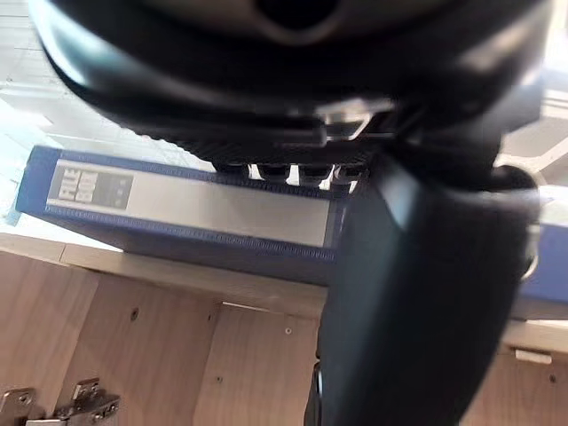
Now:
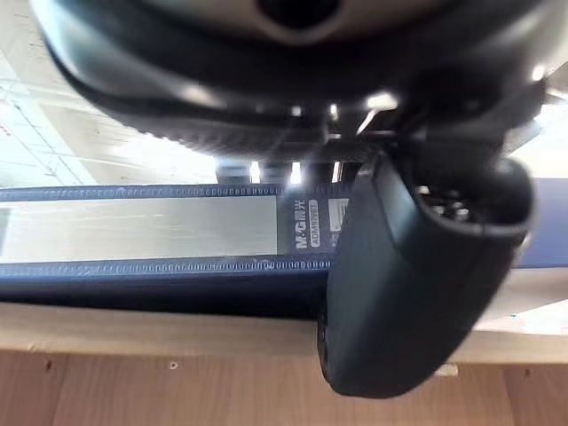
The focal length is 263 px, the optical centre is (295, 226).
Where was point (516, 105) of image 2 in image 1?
on the gripper
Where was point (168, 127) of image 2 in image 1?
on the gripper
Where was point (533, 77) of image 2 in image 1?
on the gripper
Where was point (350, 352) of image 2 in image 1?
on the gripper
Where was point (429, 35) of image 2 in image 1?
on the gripper
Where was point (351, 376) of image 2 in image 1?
on the gripper
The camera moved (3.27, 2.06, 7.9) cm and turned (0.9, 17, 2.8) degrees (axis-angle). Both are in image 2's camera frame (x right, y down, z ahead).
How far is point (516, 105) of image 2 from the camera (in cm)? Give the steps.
Same point in image 1: it moves with the camera, so can't triangulate
Estimated depth ≈ 4.7 cm
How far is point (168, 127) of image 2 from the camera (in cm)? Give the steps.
Same point in image 1: it moves with the camera, so can't triangulate
Estimated depth ≈ 5.2 cm
